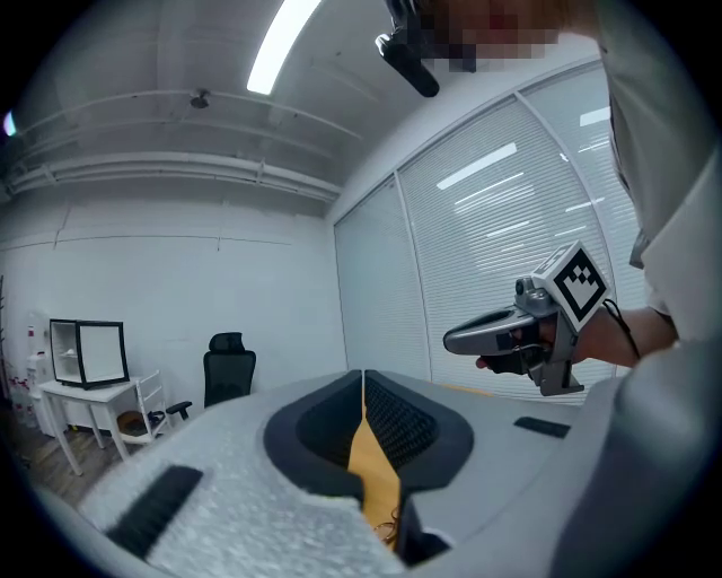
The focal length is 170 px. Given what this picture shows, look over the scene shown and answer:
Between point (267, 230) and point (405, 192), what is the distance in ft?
5.343

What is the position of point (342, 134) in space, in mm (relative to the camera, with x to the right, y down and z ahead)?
(-268, -2137, 1886)

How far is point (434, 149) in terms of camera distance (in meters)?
1.015

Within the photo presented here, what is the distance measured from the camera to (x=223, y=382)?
3.495 ft

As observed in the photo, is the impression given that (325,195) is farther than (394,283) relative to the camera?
Yes

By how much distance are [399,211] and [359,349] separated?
1.378 m

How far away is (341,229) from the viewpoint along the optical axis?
2.006 meters

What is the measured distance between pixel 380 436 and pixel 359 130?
2.687m

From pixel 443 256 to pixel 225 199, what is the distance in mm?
2419

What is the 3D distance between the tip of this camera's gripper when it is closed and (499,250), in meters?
1.027

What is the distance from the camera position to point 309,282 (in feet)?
6.730

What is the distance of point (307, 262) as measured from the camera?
208.8cm

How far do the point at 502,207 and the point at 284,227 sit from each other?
220.4 centimetres

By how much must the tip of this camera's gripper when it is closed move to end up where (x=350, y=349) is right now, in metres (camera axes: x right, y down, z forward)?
(-0.136, 0.639, 1.742)

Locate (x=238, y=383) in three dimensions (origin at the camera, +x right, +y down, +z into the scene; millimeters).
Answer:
(-988, 765, 1086)

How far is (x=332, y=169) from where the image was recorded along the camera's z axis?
2215 millimetres

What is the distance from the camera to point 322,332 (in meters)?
2.002

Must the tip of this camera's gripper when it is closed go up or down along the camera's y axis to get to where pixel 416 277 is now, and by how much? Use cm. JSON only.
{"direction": "up", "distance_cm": 13.2}

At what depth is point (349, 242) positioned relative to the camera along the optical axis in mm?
1866

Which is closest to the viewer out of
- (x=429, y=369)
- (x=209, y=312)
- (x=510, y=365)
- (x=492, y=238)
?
(x=510, y=365)

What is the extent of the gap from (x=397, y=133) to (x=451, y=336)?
74.34 inches

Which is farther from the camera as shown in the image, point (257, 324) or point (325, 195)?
point (325, 195)

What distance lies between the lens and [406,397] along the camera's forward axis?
0.073 meters

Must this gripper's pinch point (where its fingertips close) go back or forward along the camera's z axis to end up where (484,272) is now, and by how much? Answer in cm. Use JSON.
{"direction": "forward", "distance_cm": 72.8}

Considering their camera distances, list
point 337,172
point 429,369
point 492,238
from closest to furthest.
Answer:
point 492,238
point 429,369
point 337,172

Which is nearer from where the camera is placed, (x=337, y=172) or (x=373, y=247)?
(x=373, y=247)

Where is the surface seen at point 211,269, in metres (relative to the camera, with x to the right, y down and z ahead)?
(-1.567, -0.198, 1.433)
